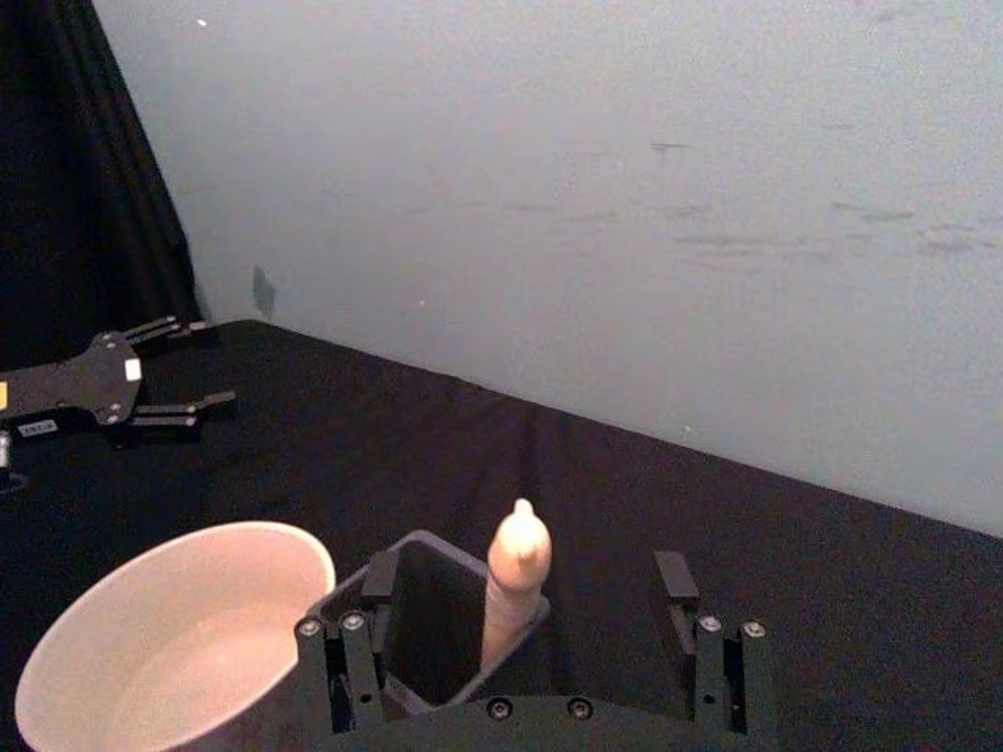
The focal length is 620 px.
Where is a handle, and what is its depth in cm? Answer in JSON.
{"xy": [519, 567], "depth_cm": 16.6}
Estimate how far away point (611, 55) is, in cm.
39.5
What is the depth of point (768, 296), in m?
0.392
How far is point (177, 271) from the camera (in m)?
0.969
